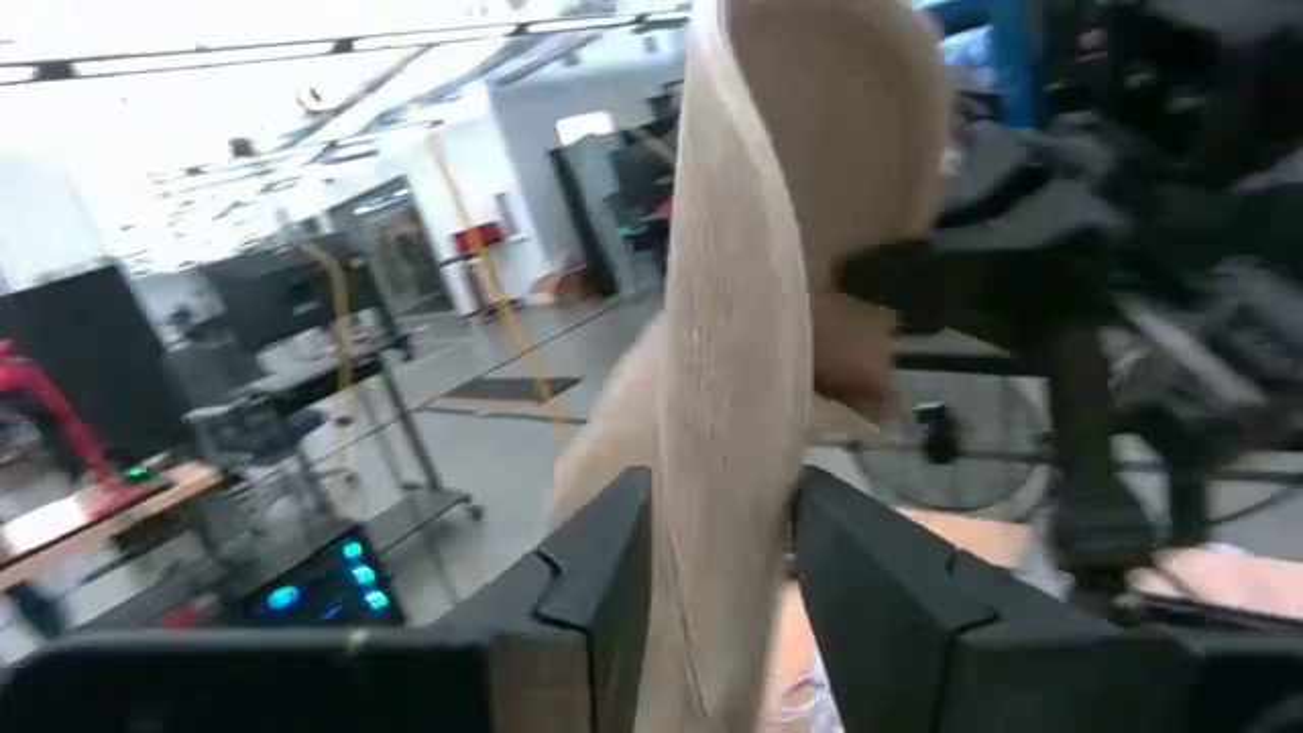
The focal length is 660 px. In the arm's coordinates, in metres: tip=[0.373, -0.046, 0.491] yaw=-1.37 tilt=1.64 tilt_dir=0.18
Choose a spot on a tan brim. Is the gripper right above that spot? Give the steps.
Tan brim: at (733, 387)
Spot straight below the gripper: (717, 488)
Gap right in the picture ~ 0.006 m
Gap up in the picture ~ 0.001 m
Picture right, in the arm's axes = (cos(yaw), sin(yaw)) = (cos(-1.37), sin(-1.37)) = (0.199, -0.980)
Picture up, in the arm's axes = (-sin(yaw), cos(yaw)) = (0.980, 0.199)
Move = gap right * picture right + gap up * picture up = 0.006 * (0.199, -0.980) + 0.001 * (0.980, 0.199) = (0.002, -0.006) m
Target = tip + move = (0.373, -0.046) + (0.002, -0.006) = (0.375, -0.052) m
Distance to move = sqrt(0.002**2 + (-0.006)**2) = 0.006 m
Lined up (within 0.02 m)? 0.006 < 0.02, so yes
